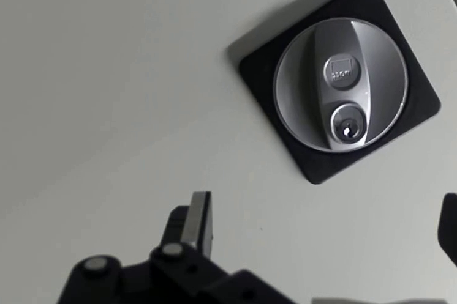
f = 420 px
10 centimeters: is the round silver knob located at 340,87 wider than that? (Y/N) N
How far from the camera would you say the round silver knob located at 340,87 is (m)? 0.23 meters
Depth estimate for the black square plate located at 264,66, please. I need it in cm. 24 centimeters
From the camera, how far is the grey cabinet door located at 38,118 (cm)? 25 centimeters
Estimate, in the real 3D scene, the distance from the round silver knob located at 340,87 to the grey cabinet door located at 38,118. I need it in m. 0.17 meters
